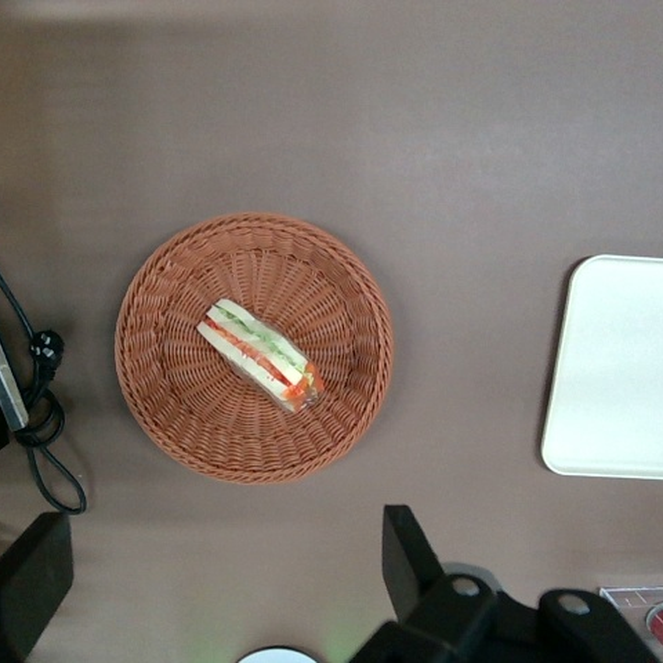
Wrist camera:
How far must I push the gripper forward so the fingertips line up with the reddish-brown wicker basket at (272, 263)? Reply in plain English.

To be level with the reddish-brown wicker basket at (272, 263), the gripper must still advance 439 millimeters.

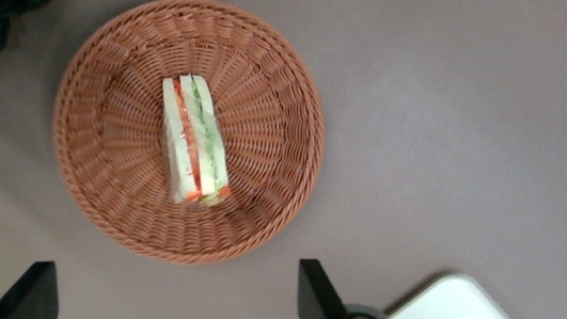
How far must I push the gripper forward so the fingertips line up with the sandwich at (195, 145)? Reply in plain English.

To be level with the sandwich at (195, 145), the gripper must still advance 245 millimeters.

